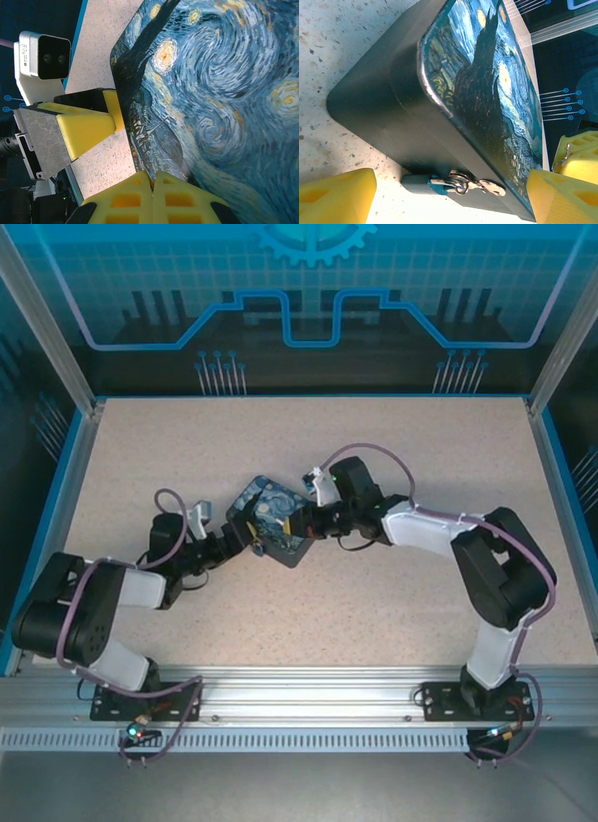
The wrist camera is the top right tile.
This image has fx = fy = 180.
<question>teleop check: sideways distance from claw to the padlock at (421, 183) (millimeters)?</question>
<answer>left by 19 millimeters</answer>
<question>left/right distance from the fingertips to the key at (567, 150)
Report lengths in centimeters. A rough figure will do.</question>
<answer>right by 9 centimeters</answer>
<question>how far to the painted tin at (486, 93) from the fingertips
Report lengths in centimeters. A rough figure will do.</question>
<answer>5 centimeters</answer>
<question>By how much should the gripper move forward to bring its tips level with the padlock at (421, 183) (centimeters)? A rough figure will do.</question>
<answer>2 centimeters</answer>
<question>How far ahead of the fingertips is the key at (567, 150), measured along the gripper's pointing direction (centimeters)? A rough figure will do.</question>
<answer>5 centimeters</answer>
